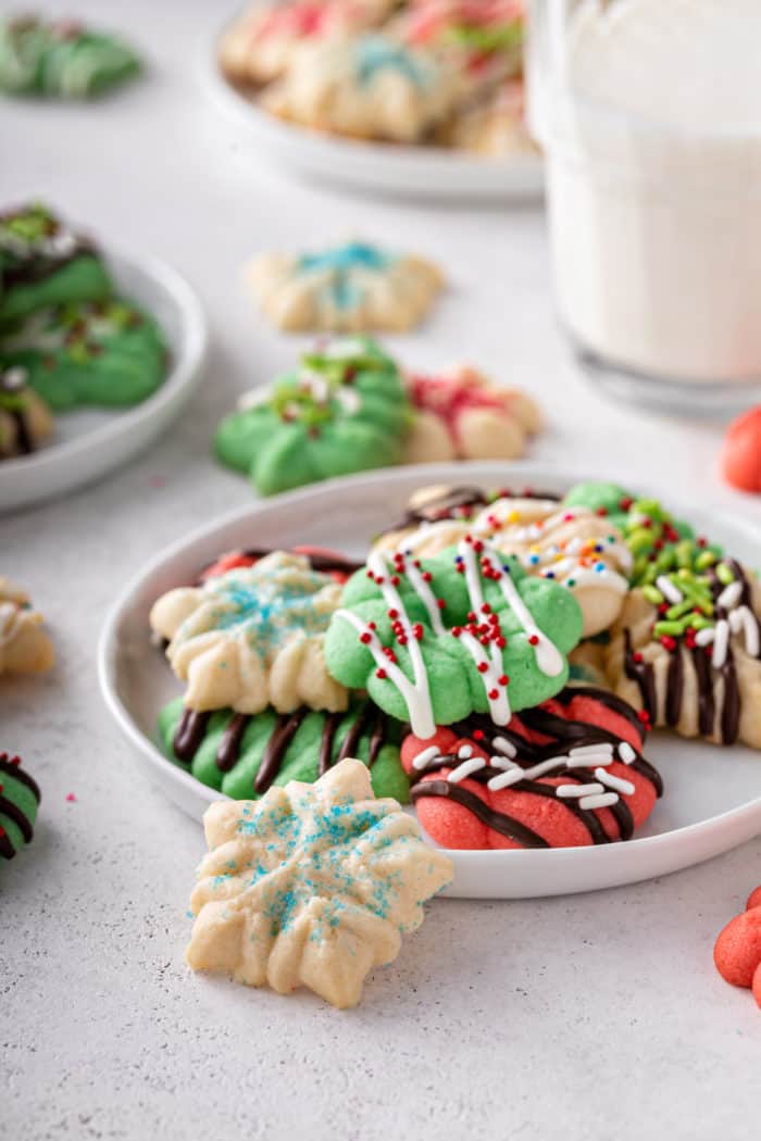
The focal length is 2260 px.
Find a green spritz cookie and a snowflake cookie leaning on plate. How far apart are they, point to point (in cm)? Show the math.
Green spritz cookie: pixel (453, 636), depth ≈ 40.7 cm
Snowflake cookie leaning on plate: pixel (312, 887), depth ≈ 37.7 cm
Difference in the image plane ≈ 4.8 cm
Depth difference = 40.7 − 37.7 = 3.0 cm
Distance = √(difference in the image plane² + depth difference²) = √(4.8² + 3.0²) = 5.7 cm
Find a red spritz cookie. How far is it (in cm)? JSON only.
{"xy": [536, 777], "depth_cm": 39.5}
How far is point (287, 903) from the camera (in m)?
0.377
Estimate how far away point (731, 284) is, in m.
0.499
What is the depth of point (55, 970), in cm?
38.7
